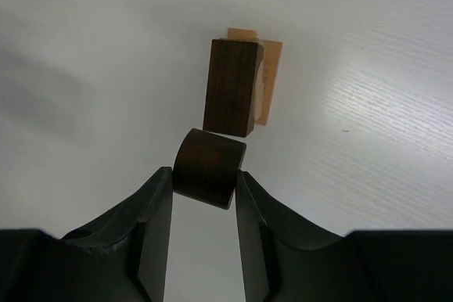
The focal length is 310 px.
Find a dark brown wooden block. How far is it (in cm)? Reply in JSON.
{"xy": [235, 60], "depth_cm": 19.3}
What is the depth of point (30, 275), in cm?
3.5
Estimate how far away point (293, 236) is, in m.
0.068
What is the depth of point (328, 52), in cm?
26.8
